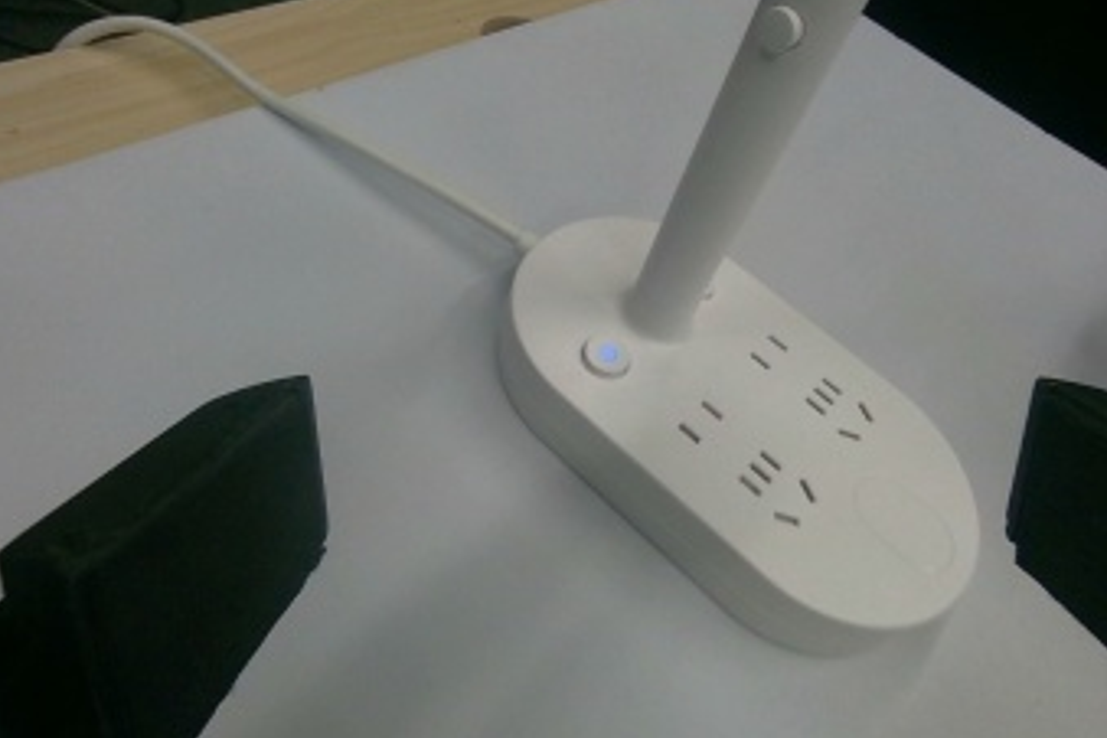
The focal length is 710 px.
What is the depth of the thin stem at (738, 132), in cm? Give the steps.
Real size ~ 2.1 cm
Opposite edges: (710, 117), (781, 156)
Apparent size = sqrt((781 - 710)**2 + (156 - 117)**2) = 81 px
Distance from the camera = focal length * real size / apparent size = 710 * 2.1 / 81 = 18.4 cm
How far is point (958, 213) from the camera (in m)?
0.396
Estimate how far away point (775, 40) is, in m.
0.157
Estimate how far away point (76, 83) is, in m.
0.313
